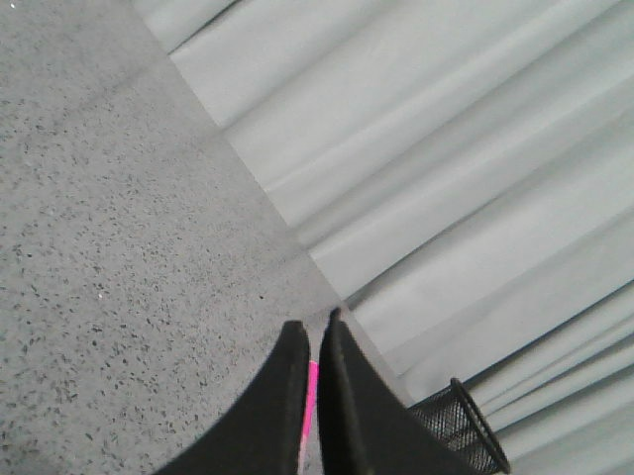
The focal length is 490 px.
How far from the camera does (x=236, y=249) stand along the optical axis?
42.6 cm

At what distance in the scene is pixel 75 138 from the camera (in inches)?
11.46

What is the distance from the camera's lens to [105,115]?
0.34m

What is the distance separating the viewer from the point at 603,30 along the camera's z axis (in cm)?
60.7

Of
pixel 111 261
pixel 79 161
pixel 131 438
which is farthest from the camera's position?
pixel 79 161

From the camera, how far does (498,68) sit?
580 millimetres

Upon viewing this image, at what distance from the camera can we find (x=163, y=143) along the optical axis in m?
0.41

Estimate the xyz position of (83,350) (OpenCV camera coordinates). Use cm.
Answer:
(-9.6, 5.5, 20.3)

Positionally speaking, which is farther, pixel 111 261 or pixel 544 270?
pixel 544 270

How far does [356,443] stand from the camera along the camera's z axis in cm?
6.8

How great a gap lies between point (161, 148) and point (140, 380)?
226mm

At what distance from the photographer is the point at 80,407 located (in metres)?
0.18

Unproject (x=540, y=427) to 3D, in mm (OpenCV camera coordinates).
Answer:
(370, 348, 819)

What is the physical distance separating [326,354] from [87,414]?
0.440 feet

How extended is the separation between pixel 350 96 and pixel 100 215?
1.337 ft

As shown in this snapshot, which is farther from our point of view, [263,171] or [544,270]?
[544,270]

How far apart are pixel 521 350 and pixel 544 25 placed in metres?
0.49

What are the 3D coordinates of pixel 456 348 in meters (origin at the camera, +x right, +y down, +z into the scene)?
(0.219, 0.208, 0.778)

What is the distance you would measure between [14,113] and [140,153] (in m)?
0.11

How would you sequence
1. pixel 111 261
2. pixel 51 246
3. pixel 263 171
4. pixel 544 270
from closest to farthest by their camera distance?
1. pixel 51 246
2. pixel 111 261
3. pixel 263 171
4. pixel 544 270

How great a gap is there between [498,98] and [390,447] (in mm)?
632

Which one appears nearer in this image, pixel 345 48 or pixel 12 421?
pixel 12 421

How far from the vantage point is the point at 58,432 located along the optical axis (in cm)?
17.1
